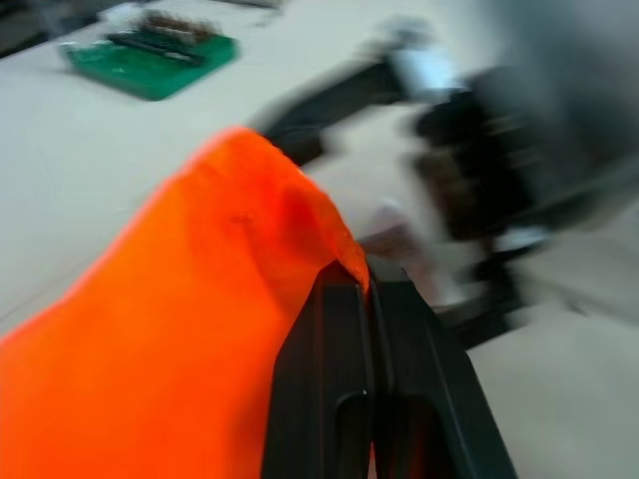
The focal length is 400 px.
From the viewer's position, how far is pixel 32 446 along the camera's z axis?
5.26 inches

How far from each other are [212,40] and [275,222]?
0.351 metres

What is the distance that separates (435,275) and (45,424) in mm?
161

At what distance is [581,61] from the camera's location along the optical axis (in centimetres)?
9.1

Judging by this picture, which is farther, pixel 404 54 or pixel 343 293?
pixel 404 54

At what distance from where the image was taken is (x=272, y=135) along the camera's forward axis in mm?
117

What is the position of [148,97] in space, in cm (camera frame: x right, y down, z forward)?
(-15.2, -12.7, 34.8)

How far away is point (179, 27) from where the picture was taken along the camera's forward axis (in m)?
0.402

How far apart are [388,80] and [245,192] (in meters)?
0.060

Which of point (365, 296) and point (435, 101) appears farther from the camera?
point (435, 101)

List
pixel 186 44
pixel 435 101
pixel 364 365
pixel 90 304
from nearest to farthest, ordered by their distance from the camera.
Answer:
pixel 364 365, pixel 435 101, pixel 90 304, pixel 186 44

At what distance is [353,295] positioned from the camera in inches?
2.82

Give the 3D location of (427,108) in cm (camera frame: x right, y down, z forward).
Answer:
(3.2, -3.9, 11.7)

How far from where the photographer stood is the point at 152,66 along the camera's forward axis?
1.226ft

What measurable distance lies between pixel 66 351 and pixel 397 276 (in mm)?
139

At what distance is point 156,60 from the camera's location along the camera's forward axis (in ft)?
1.240

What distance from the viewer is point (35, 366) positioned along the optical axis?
0.149 metres

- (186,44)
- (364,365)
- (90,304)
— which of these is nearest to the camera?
(364,365)

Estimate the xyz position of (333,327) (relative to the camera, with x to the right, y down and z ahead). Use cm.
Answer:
(0.2, 1.5, 6.5)

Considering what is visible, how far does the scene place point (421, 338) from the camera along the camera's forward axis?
6.5 centimetres

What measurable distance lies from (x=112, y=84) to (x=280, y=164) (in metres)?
0.350

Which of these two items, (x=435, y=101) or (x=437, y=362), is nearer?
(x=437, y=362)
